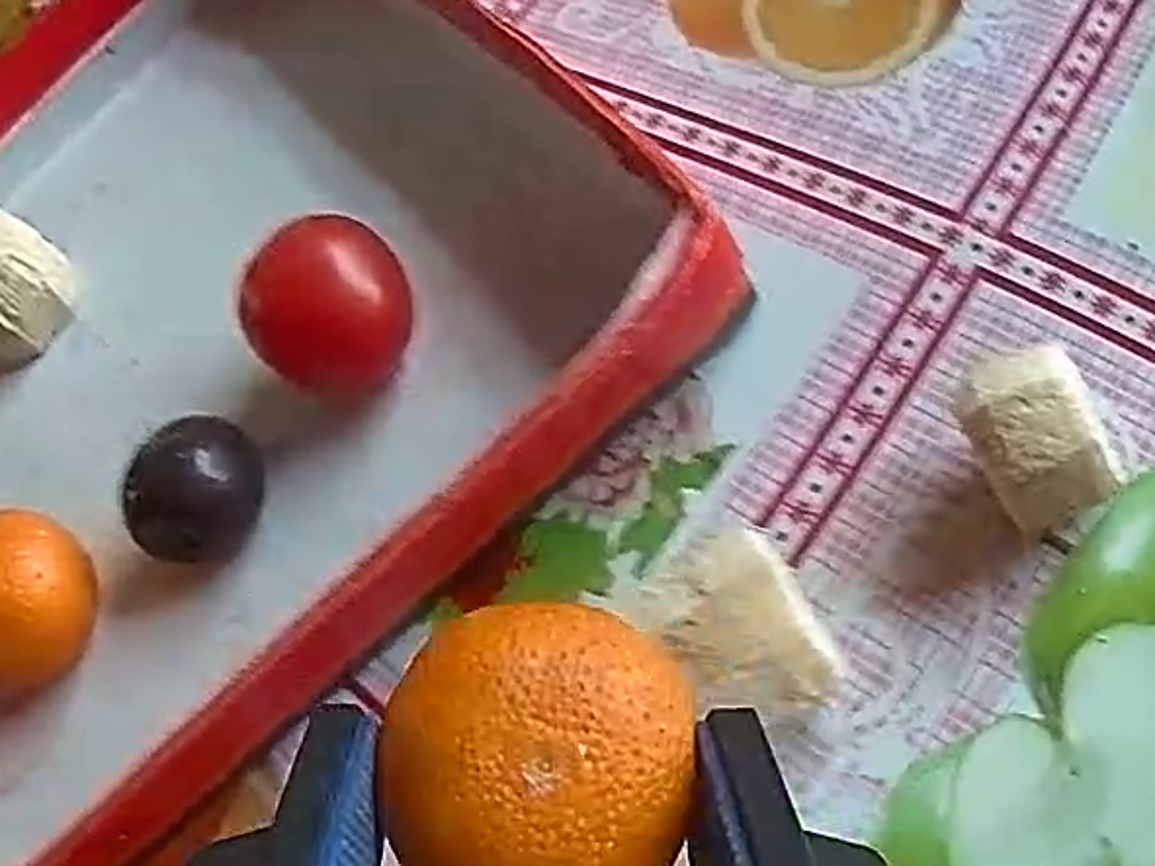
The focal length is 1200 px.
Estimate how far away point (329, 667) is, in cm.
18.6
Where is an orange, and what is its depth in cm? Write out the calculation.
Pixel: (532, 757)
Edge pixels: (377, 765), (692, 775)
Span in the image = √((692 - 377)² + (775 - 765)²) = 315 px
True span ≈ 3.1 cm
Distance from the camera = focal length × true span / span in the image = 1200 × 3.1 / 315 = 11.8 cm
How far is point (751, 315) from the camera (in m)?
0.202
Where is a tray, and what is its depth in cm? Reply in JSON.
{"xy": [251, 69], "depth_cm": 28.6}
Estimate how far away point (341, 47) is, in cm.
27.3
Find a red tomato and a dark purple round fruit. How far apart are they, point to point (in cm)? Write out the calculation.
Red tomato: pixel (325, 307), depth ≈ 20.7 cm
Dark purple round fruit: pixel (196, 483), depth ≈ 20.7 cm
Difference across the image ≈ 3.9 cm
Depth difference = 20.7 - 20.7 = 0.0 cm
Distance = √(difference across the image² + depth difference²) = √(3.9² + 0.0²) = 3.9 cm
